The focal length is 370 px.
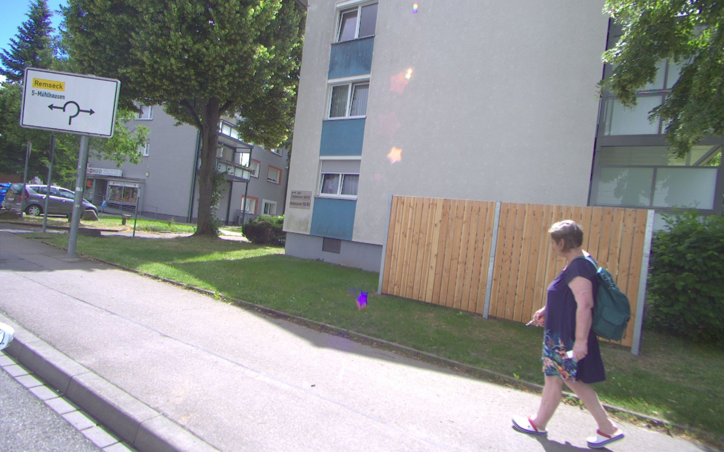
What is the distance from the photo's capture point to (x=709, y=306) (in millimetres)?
5944

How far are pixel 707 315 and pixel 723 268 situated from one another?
74 centimetres

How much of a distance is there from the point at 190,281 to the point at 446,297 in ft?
15.6

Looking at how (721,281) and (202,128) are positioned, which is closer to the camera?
(721,281)

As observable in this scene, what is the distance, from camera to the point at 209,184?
1554 centimetres

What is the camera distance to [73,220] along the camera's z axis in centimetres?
1716

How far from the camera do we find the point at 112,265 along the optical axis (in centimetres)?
800

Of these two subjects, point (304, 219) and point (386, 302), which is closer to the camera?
point (386, 302)

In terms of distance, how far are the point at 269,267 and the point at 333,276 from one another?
6.19ft

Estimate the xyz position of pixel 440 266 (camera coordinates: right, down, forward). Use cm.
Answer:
(141, 53, 677)

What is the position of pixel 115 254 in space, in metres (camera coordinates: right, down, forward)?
(-6.18, 0.44, 9.25)

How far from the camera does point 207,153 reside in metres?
15.3

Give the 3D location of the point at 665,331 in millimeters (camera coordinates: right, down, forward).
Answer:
(5413, 1643, 6676)

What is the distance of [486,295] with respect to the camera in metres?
6.33

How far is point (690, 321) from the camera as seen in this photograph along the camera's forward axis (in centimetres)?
608

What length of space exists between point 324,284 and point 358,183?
5.67 meters

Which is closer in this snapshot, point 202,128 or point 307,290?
point 307,290

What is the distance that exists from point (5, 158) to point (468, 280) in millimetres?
36414

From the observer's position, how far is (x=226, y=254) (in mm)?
12000

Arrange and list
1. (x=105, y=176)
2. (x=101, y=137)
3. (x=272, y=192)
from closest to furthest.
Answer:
(x=101, y=137) < (x=105, y=176) < (x=272, y=192)

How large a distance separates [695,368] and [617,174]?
17.5ft

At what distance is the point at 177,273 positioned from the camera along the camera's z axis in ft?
24.6

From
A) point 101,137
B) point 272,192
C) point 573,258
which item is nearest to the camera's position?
point 573,258
